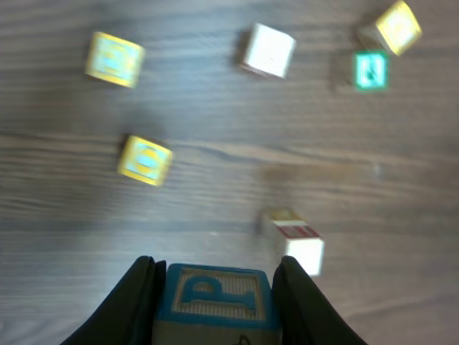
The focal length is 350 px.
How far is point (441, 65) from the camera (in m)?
0.327
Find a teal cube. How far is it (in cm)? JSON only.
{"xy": [371, 62], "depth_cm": 27.6}
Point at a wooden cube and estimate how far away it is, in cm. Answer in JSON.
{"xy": [271, 43], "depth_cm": 25.6}
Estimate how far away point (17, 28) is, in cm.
24.3
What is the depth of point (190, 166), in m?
0.294
